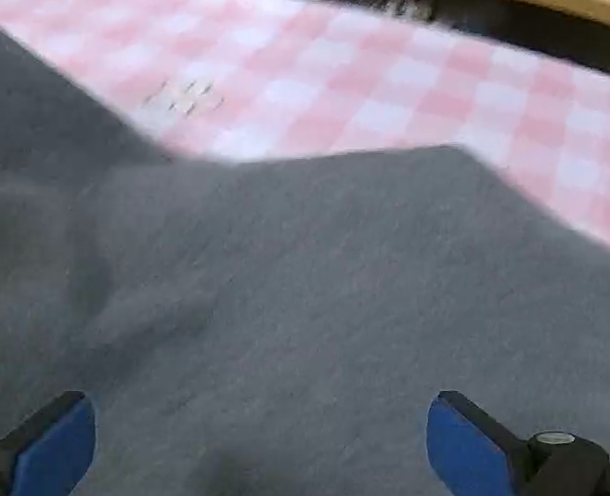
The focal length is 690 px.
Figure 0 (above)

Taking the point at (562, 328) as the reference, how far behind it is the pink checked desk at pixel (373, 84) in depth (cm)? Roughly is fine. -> Behind the point at (562, 328), at a greater camera distance, sits the pink checked desk at pixel (373, 84), by 16 centimetres.
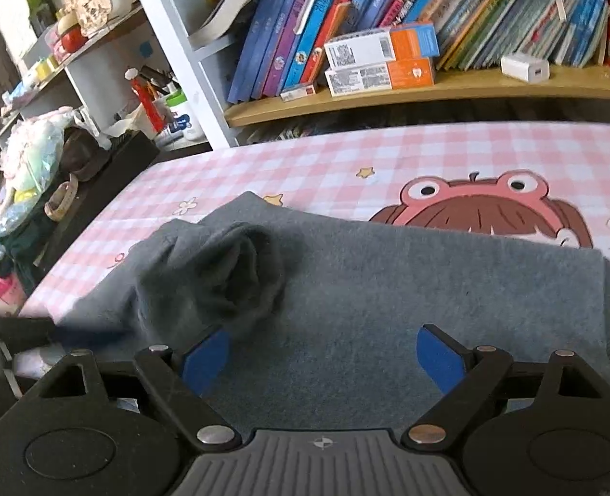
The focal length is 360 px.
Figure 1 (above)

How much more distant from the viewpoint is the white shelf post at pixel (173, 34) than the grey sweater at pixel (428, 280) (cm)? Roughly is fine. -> Along the optical axis, the white shelf post at pixel (173, 34) is offset behind the grey sweater at pixel (428, 280) by 22 centimetres.
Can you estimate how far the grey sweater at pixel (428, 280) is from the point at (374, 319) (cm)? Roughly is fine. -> The point at (374, 319) and the grey sweater at pixel (428, 280) sit about 4 centimetres from each other.
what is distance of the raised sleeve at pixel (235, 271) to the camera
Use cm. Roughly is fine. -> The distance between the lens and the raised sleeve at pixel (235, 271) is 25 centimetres.
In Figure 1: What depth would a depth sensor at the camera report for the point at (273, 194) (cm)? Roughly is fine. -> In camera coordinates, the point at (273, 194) has a depth of 41 centimetres.
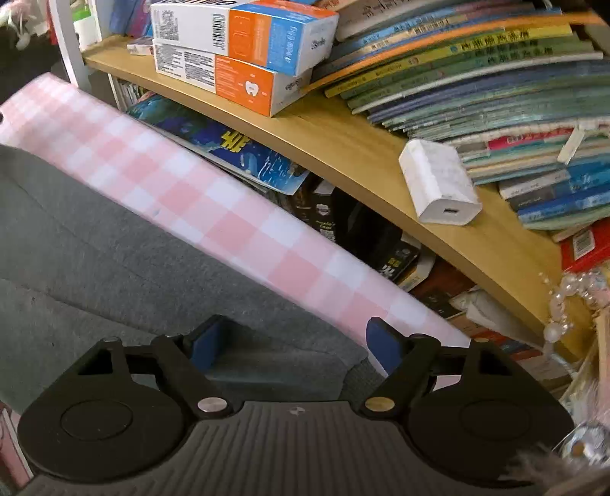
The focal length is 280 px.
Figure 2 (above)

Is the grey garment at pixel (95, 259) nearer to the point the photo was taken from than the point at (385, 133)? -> Yep
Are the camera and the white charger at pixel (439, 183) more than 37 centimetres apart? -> Nope
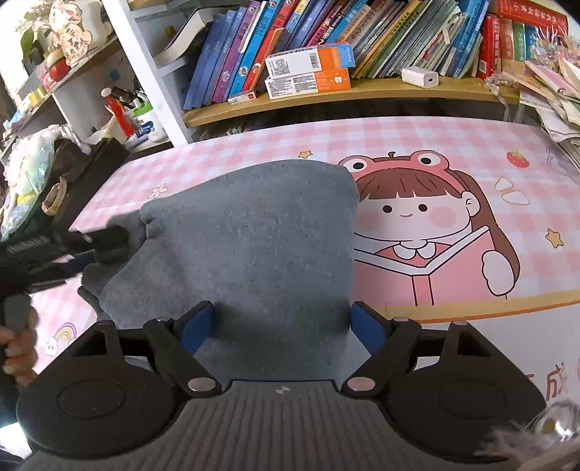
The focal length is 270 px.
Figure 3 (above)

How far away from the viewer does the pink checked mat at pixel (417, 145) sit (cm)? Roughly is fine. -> The pink checked mat at pixel (417, 145) has a depth from the camera of 31 centimetres.
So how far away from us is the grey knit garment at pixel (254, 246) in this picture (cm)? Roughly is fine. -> The range from the camera to the grey knit garment at pixel (254, 246) is 14 centimetres.
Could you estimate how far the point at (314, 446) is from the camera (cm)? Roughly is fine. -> The image puts the point at (314, 446) at a depth of 4 centimetres.
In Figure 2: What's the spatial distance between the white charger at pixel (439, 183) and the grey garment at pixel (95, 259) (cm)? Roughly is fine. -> The segment joining the white charger at pixel (439, 183) and the grey garment at pixel (95, 259) has a length of 22 centimetres.
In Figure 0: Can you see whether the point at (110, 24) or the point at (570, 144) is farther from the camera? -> Between the point at (110, 24) and the point at (570, 144), the more distant from the lens is the point at (110, 24).
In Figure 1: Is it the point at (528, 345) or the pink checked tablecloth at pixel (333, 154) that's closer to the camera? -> For the point at (528, 345) versus the pink checked tablecloth at pixel (333, 154), closer to the camera is the point at (528, 345).
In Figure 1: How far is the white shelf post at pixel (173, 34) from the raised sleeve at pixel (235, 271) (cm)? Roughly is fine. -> The estimated distance from the raised sleeve at pixel (235, 271) to the white shelf post at pixel (173, 34) is 41 centimetres.
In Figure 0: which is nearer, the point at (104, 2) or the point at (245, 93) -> Of the point at (104, 2) and the point at (245, 93), nearest the camera position is the point at (245, 93).
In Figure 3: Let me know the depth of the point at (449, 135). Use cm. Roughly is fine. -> The camera sees the point at (449, 135) at a depth of 31 centimetres.
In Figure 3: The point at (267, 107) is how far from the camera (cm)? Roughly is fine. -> The point at (267, 107) sits 44 centimetres from the camera.
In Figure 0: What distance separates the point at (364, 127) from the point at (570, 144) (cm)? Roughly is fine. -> Going straight from the point at (364, 127) to the point at (570, 144) covers 11 centimetres.
